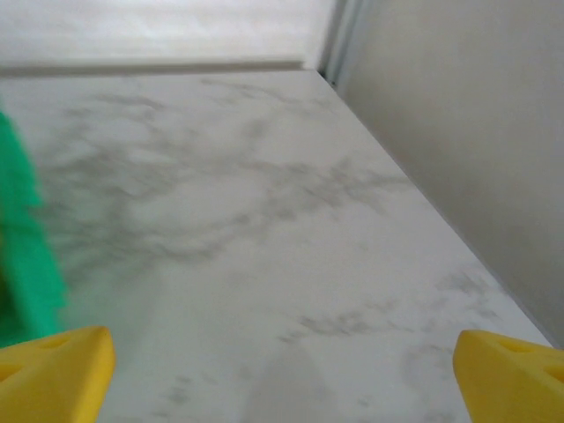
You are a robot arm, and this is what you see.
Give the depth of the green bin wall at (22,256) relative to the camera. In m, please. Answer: 0.155 meters
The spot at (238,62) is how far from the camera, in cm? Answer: 47.4 centimeters
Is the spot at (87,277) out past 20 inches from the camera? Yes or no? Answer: no
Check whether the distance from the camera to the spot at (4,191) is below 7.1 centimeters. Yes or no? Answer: no
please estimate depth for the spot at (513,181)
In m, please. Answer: 0.327 meters
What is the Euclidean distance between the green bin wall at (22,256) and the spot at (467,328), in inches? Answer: 11.4 inches
